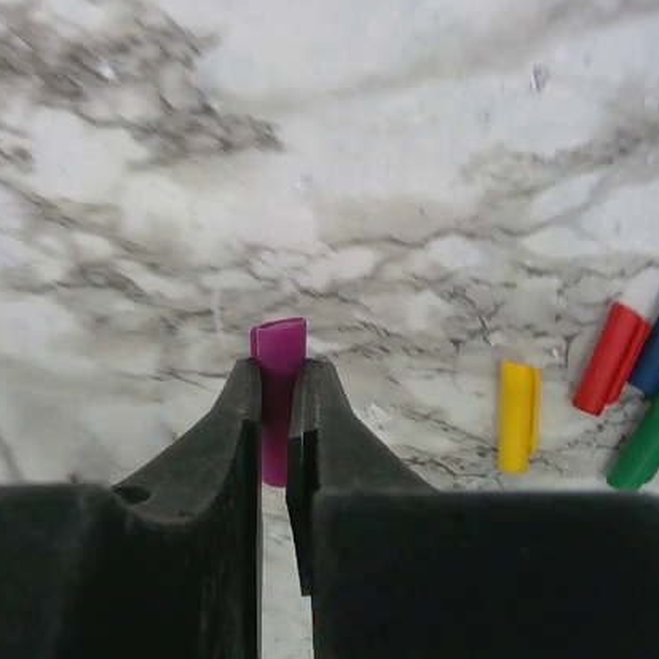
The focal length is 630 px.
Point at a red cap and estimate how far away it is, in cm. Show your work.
Location: (626, 331)
Edges: (592, 412), (633, 312)
Apparent size = √((633 - 592)² + (412 - 312)²) = 108 px
Actual size ≈ 3.9 cm
Distance = focal length · actual size / apparent size = 630 · 3.9 / 108 = 22.8 cm
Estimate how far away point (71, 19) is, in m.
0.284
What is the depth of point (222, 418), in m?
0.104
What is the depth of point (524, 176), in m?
0.239
